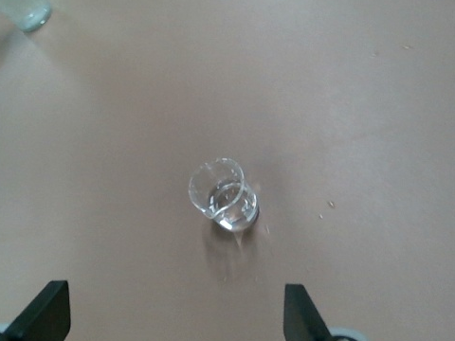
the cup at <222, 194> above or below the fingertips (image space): Above
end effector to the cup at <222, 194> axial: 19 cm
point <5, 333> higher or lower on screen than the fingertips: Lower
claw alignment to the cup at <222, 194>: Right: 3 cm and up: 0 cm
